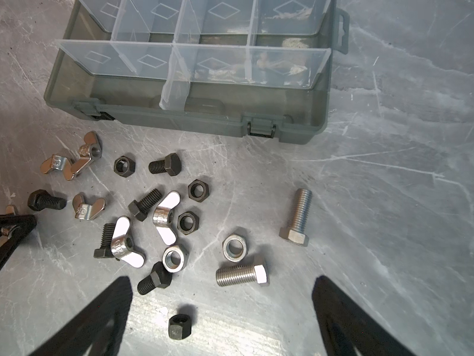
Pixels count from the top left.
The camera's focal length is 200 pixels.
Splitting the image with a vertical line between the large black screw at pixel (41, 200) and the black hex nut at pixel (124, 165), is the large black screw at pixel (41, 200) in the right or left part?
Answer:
left
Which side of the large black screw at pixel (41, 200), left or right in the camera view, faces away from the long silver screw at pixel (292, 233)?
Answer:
left
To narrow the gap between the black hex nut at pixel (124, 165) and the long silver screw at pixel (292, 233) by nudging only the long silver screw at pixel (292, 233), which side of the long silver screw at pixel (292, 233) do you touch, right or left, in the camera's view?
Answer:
right
